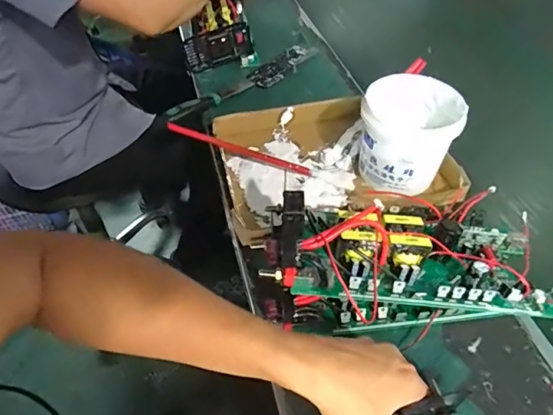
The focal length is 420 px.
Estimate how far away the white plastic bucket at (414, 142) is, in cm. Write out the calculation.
Edges: (413, 73), (413, 196)
True span ≈ 16.4 cm
Span in pixels = 196 - 73 = 123 px
Depth = focal length * true span / span in pixels = 420 * 16.4 / 123 = 56.0 cm
